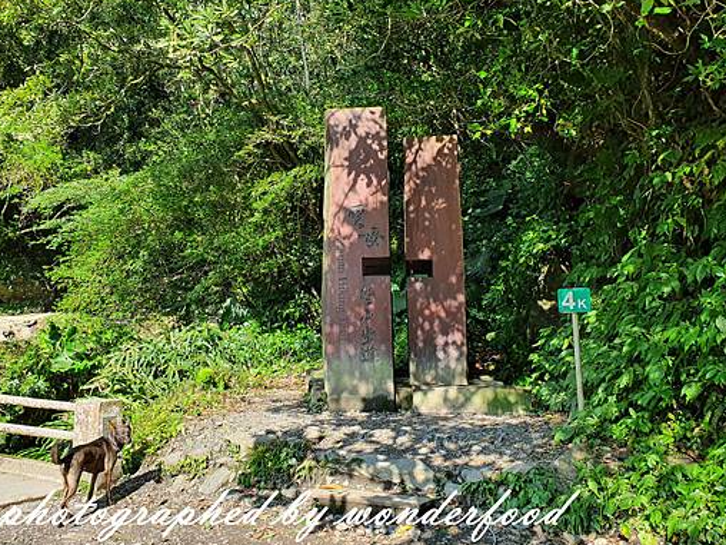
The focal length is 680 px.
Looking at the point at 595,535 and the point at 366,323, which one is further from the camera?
the point at 366,323

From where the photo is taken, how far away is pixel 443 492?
14.4 ft

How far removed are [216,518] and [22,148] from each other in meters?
11.0

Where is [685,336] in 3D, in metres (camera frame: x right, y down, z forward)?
(2.02, 0.40, 4.33)

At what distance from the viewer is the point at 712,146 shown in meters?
4.60

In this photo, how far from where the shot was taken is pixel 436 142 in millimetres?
6866

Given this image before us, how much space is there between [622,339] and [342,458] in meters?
2.16

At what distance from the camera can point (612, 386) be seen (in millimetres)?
4904

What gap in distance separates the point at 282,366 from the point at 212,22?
4.01m

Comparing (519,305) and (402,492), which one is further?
(519,305)

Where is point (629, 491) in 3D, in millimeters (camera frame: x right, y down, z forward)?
(1550, 1274, 4005)

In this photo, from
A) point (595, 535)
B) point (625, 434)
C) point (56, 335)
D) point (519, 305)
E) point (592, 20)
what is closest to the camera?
point (595, 535)

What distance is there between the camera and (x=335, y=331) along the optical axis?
20.8 feet

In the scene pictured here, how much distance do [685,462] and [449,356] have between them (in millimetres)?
2627

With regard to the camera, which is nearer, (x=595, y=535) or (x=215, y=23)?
(x=595, y=535)

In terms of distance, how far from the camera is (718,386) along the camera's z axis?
4.40m

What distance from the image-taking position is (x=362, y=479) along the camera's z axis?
4.65 metres

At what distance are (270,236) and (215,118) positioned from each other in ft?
7.81

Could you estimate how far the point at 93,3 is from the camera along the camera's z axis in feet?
28.5

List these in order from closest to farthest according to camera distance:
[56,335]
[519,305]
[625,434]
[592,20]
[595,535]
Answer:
[595,535] < [625,434] < [592,20] < [519,305] < [56,335]

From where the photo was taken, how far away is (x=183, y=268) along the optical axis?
31.6ft

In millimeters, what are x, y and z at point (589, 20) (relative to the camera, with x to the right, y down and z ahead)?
(1774, -1972, 5419)

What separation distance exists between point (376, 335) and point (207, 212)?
12.7 feet
